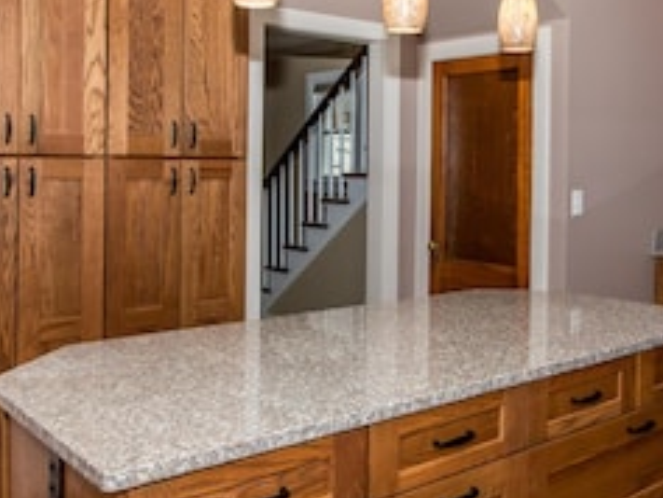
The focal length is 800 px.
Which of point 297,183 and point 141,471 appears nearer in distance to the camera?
point 141,471

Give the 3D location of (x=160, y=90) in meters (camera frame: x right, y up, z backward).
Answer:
(-0.67, 0.65, -3.28)

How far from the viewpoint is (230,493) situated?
1.47m

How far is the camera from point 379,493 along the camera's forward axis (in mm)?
1645

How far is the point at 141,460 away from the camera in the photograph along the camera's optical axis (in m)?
1.37

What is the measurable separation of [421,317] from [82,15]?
1.76 meters

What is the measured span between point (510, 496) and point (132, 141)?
6.79 feet

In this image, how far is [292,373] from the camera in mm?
1849

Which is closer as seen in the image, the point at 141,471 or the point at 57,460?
the point at 141,471

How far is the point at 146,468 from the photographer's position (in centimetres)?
135

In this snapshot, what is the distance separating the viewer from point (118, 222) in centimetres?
326

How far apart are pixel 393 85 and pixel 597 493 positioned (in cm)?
291

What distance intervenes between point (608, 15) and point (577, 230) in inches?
43.9

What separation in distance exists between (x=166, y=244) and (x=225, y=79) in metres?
0.73

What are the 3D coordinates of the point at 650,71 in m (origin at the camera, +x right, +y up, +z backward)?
(1.74, 0.97, -4.07)

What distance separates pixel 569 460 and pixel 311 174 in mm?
4619

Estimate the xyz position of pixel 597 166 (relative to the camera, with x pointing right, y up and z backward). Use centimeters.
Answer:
(136, 42, -387)

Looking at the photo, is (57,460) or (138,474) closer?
(138,474)

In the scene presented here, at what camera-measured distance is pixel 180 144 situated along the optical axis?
335 centimetres

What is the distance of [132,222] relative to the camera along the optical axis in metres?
3.29

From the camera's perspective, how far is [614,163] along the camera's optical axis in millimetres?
3945

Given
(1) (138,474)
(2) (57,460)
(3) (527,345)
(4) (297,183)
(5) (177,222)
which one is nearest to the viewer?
(1) (138,474)

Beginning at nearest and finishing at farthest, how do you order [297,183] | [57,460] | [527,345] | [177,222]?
[57,460]
[527,345]
[177,222]
[297,183]
